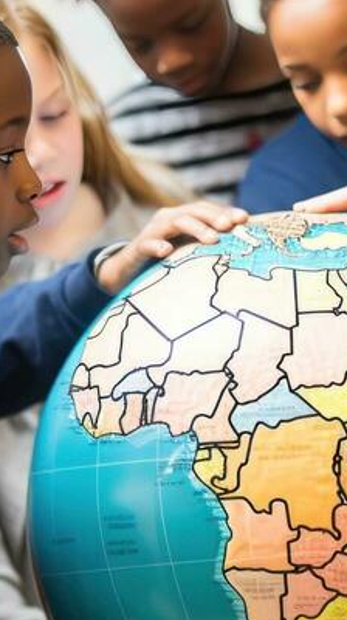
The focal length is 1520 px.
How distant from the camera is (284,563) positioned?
1.13 meters

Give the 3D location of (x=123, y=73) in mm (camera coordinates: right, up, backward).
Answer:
(-63, 295, -1896)

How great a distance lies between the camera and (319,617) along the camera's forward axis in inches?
44.6

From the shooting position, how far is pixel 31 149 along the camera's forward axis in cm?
182

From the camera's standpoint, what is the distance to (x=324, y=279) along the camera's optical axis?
1.21 meters

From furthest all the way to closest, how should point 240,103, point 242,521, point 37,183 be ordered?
point 240,103 > point 37,183 > point 242,521

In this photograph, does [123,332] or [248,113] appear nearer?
[123,332]

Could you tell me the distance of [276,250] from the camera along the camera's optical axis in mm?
1253

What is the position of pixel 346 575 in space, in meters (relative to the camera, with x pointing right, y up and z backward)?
(0.13, -0.20, -1.13)

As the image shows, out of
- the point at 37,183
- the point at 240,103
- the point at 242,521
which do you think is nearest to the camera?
the point at 242,521

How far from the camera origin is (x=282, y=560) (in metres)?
1.13

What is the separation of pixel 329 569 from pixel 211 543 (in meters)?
0.09

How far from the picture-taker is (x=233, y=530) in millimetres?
1143

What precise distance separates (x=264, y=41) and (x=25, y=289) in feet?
1.32

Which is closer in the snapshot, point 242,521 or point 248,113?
point 242,521

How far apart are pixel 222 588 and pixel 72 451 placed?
0.19 meters

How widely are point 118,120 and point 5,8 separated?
197mm

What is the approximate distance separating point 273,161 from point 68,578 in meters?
0.64

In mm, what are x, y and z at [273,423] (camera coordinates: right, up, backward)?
(75, -85, -1139)

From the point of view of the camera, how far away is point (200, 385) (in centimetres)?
117

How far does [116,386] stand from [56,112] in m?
0.71

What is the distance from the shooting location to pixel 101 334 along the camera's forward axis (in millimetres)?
1292
